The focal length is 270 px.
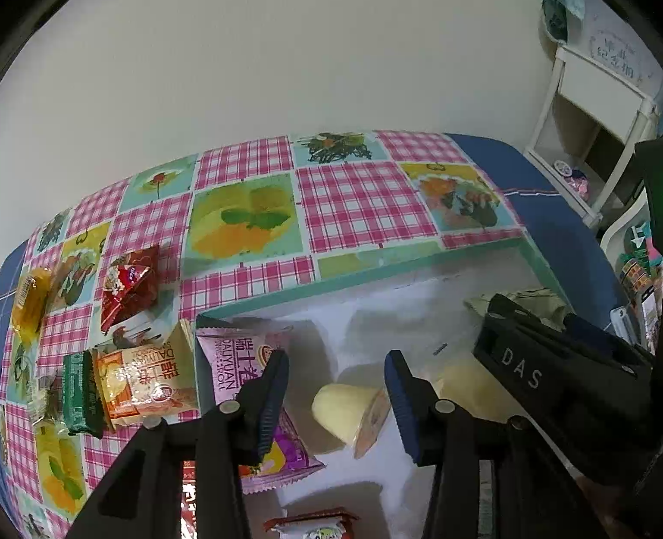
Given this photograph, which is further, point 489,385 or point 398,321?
point 398,321

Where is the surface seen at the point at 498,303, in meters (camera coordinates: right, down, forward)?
(0.099, 0.019, 0.135)

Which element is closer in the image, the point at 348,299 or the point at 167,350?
the point at 167,350

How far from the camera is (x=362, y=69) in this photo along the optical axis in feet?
0.919

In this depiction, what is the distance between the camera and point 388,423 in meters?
0.145

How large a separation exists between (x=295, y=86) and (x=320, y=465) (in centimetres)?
38.6

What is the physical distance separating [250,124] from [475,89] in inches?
14.12

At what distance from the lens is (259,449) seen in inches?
2.43

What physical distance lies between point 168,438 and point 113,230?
1.004 ft

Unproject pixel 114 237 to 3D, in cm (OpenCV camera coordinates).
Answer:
(-26.0, -4.4, 23.9)

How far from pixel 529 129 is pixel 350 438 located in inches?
24.22

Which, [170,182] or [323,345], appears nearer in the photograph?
[323,345]

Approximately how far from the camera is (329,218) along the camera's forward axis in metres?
0.244

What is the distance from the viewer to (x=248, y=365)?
13.1cm

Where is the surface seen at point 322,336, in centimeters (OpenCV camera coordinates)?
(-0.7, 4.6, 18.1)

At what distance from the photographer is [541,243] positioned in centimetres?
24.1

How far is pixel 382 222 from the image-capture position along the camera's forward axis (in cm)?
24.3

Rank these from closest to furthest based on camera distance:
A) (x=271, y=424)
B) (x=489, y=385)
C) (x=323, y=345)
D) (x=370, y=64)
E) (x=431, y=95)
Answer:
(x=271, y=424), (x=489, y=385), (x=323, y=345), (x=370, y=64), (x=431, y=95)

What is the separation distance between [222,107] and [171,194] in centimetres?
13.2

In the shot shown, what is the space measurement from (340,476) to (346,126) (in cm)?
39.8

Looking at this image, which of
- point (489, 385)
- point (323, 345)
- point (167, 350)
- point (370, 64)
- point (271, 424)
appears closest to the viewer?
point (271, 424)

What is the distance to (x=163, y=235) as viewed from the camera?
0.236 meters

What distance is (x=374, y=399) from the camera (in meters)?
0.123
